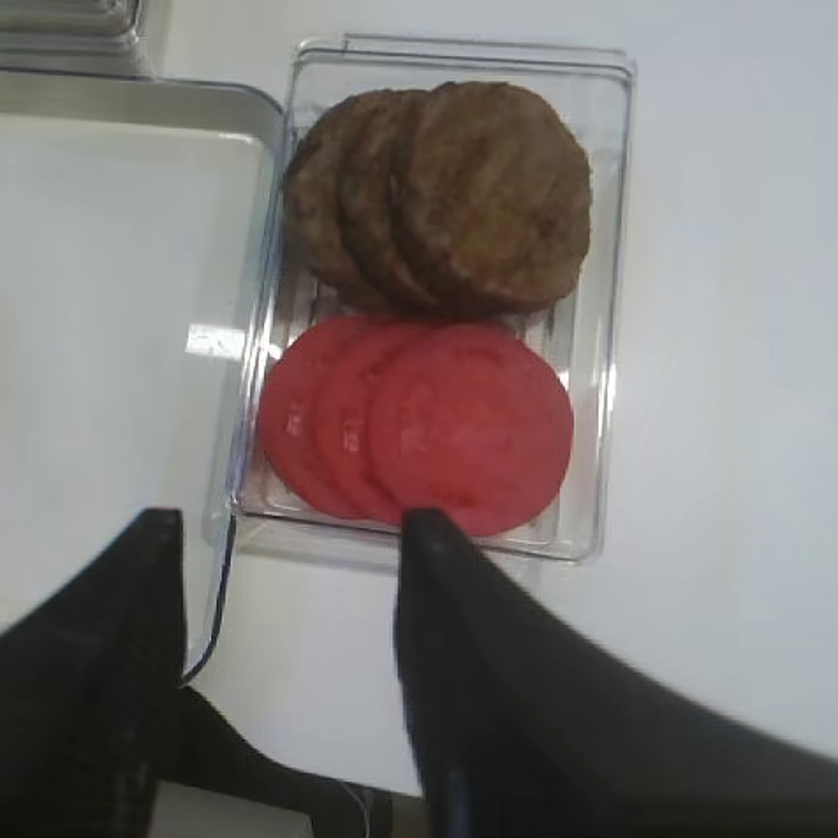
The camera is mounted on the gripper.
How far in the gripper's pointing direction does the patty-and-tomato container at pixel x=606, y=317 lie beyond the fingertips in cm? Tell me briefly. About 23.8 centimetres.
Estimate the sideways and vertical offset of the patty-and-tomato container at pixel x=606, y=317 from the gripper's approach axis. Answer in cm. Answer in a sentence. Shift 12.9 centimetres to the right and 2.5 centimetres down.
